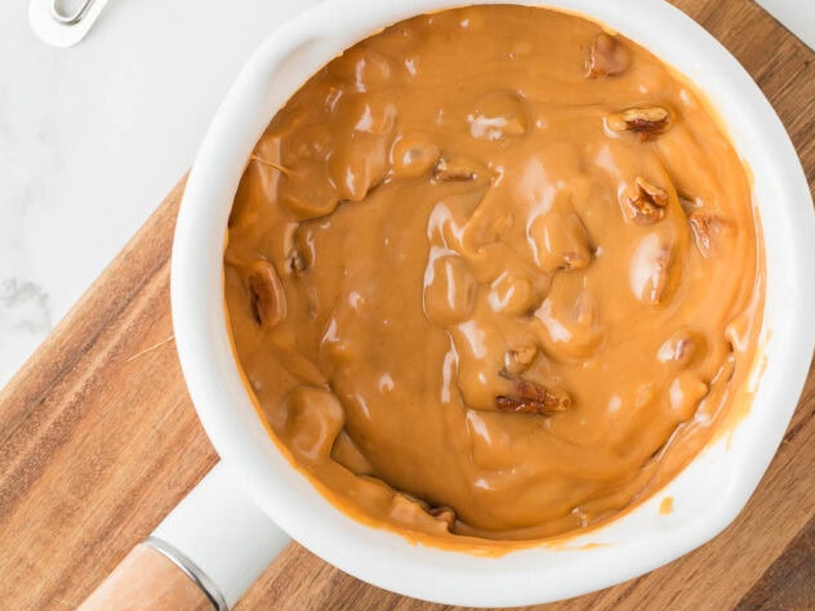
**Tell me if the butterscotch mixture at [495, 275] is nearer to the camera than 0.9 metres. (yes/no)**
yes

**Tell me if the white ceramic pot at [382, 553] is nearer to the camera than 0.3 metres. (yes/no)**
no

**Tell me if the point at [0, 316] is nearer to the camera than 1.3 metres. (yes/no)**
yes

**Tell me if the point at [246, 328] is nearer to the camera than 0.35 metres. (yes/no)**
no

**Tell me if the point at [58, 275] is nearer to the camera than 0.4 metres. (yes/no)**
no

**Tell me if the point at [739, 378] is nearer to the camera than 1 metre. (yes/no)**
yes

